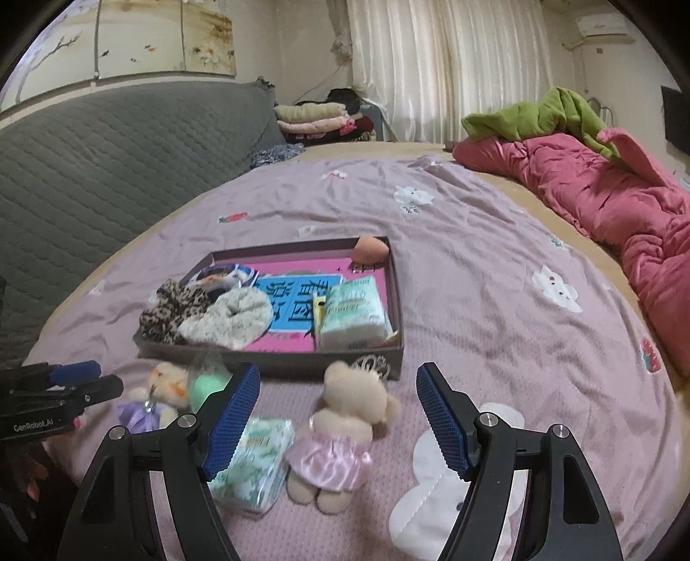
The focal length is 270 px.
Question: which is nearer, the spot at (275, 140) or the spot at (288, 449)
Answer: The spot at (288, 449) is closest.

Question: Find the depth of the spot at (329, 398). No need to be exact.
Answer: Estimated at 17 cm.

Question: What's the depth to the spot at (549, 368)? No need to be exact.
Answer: That's 19 cm.

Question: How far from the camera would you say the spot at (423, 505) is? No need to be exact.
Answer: I'd estimate 13 cm.

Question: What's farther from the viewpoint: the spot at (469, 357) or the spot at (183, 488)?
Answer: The spot at (469, 357) is deeper.

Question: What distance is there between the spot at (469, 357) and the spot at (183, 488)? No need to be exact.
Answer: That's roughly 24 cm.

